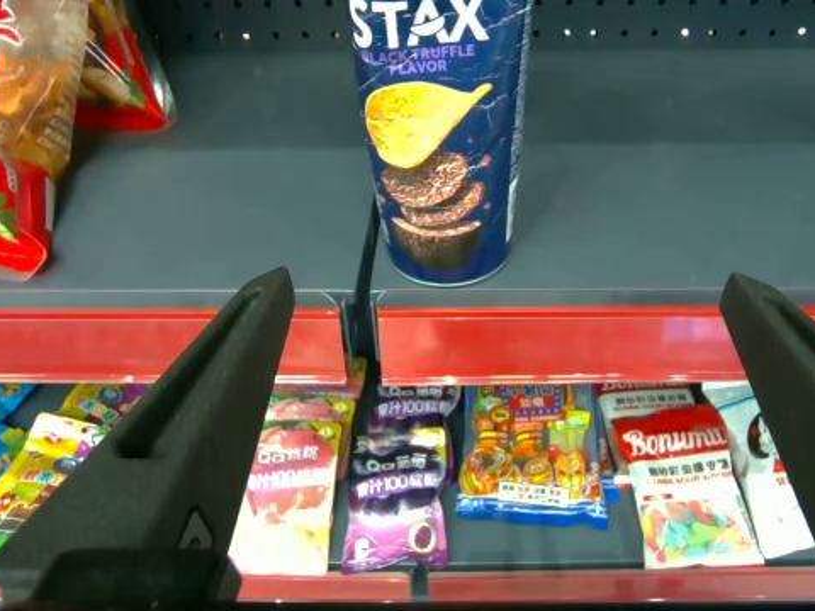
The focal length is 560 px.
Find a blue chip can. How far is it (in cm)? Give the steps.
Position in the image: (437, 136)
Opposite edges: (367, 142), (520, 142)
Apparent size = 520 − 367 = 153 px
Actual size ≈ 6.5 cm
Distance from the camera = focal length × actual size ÷ apparent size = 560 × 6.5 ÷ 153 = 23.8 cm
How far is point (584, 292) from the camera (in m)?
0.273
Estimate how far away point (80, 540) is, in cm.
6.4
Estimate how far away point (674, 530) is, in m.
0.595
